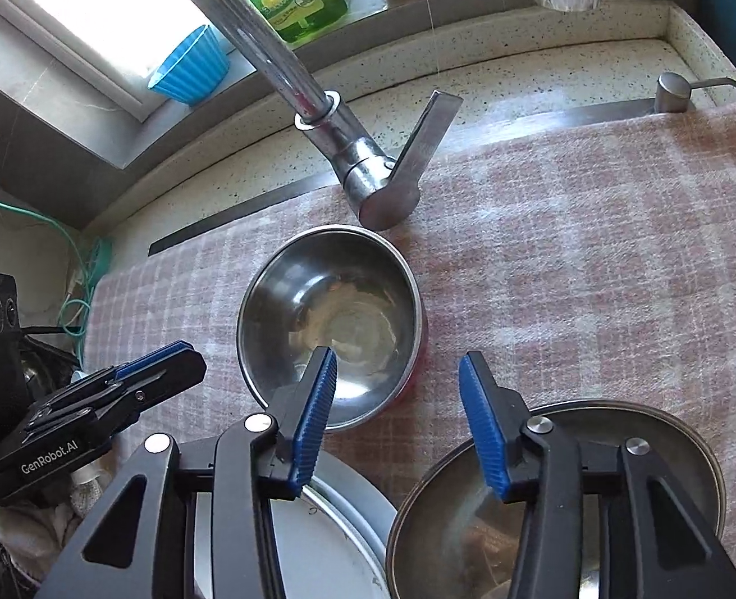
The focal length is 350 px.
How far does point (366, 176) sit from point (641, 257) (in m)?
0.176

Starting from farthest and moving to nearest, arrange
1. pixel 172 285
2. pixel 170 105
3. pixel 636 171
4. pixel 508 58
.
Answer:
pixel 170 105 > pixel 172 285 > pixel 508 58 > pixel 636 171

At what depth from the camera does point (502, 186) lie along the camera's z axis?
0.683ft

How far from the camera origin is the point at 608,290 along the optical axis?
16.2 centimetres

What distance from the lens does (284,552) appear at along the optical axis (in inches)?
8.05

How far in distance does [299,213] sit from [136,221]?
46.8 centimetres

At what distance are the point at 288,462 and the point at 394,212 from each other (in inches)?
6.90

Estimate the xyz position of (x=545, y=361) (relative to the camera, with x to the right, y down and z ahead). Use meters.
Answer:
(0.097, 0.036, 0.171)

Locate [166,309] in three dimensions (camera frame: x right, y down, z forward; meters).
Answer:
(-0.230, 0.016, 0.347)

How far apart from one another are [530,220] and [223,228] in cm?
28.9

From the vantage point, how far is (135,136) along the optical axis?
0.465 metres

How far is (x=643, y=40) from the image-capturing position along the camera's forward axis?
190 millimetres

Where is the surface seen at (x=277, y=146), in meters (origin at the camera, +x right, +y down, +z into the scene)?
(-0.113, -0.182, 0.379)

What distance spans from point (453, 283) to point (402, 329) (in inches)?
1.87

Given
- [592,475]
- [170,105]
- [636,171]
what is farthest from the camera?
[170,105]

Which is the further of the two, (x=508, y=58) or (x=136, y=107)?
(x=136, y=107)

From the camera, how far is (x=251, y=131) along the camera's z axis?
38.2cm

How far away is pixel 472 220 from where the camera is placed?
21.2cm

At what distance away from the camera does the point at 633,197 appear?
163mm

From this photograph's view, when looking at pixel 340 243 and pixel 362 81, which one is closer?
pixel 340 243

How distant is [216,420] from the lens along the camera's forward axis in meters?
0.268

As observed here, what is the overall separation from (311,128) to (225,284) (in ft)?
0.556
